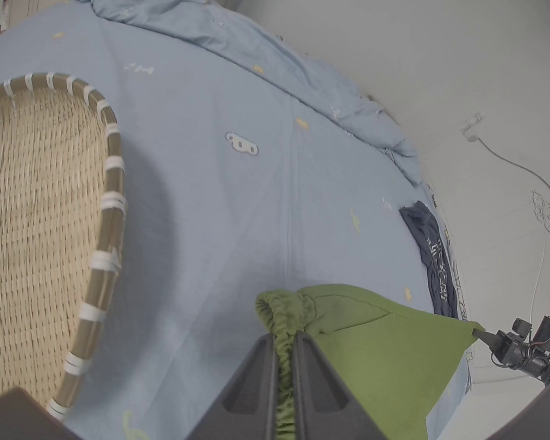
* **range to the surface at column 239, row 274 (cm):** 18.9
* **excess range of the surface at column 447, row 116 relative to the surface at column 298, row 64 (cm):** 54.2
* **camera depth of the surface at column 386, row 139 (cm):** 64.0
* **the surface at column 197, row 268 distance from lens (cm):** 16.9
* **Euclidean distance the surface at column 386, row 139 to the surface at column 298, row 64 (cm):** 42.3
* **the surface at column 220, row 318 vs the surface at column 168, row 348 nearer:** surface at column 168, row 348
